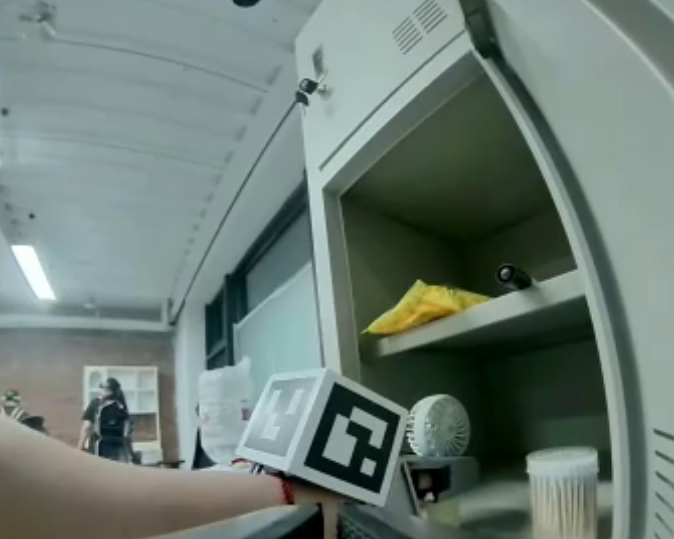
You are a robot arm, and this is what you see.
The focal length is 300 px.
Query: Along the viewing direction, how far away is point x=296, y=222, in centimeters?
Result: 235.4 cm
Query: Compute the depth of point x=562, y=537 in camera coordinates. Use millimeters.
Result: 132 mm
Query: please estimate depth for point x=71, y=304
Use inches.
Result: 131.8 in
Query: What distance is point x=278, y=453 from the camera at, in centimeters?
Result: 13.8 cm
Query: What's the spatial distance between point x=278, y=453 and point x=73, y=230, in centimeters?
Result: 335.6 cm
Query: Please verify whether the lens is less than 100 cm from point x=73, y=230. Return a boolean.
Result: False
